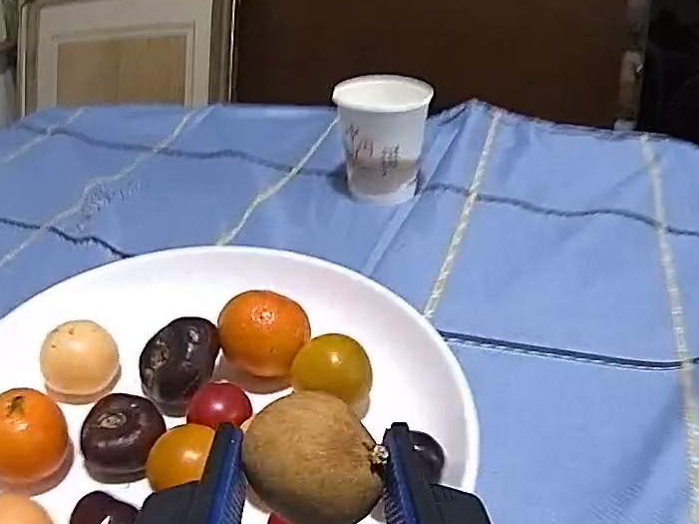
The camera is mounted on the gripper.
Before I do anything, I need to know how wide the paper cup at (380, 108) is. In cm, please.
Answer: 6.1 cm
Which is at a greater distance from the camera, the paper cup at (380, 108) or the small round brown fruit at (120, 432)?
Answer: The paper cup
How long is it, the paper cup at (380, 108)? In cm, please.
Answer: 10.0 cm
